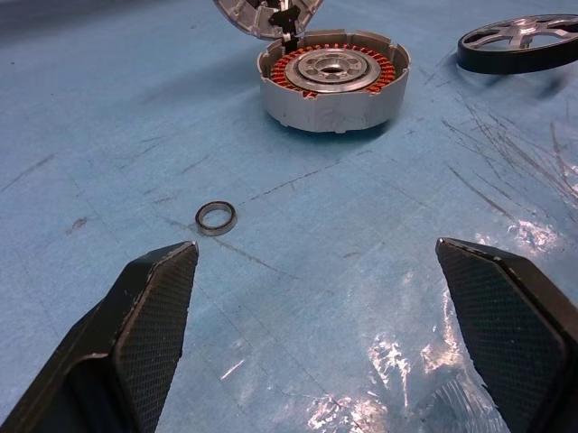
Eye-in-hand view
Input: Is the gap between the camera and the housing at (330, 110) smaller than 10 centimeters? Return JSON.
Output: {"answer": false}
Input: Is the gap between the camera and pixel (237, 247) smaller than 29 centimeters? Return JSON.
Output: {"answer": true}
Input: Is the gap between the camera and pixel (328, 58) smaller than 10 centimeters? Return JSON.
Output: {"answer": false}
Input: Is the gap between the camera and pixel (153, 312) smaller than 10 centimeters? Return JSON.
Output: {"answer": true}
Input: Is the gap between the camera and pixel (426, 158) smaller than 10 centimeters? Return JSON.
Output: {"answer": false}
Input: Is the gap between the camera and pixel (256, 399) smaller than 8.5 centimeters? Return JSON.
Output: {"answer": false}
